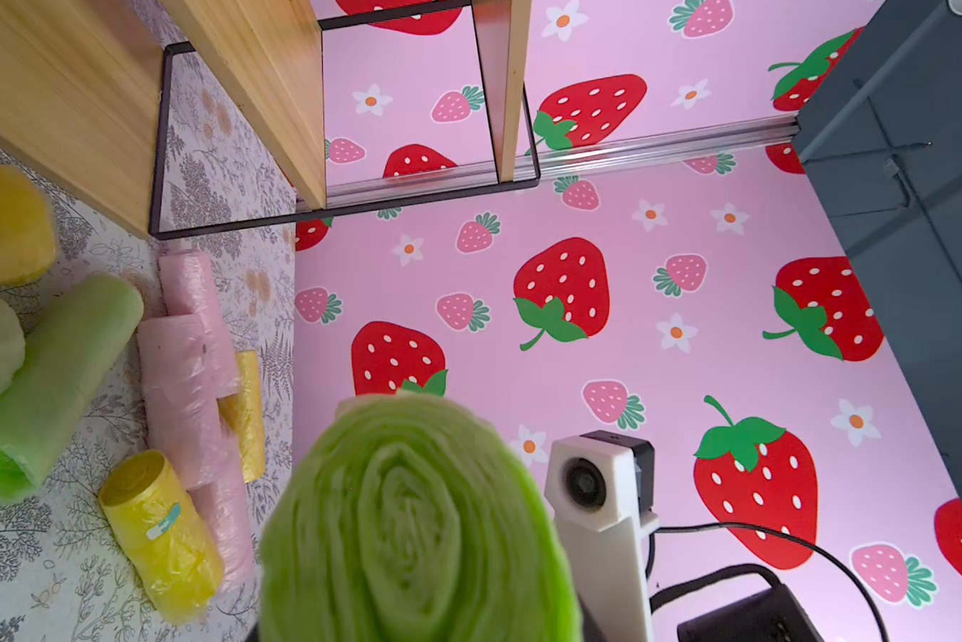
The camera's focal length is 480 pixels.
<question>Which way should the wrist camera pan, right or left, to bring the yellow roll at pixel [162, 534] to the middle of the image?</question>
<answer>Left</answer>
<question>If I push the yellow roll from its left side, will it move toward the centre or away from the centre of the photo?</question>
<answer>Toward the centre</answer>
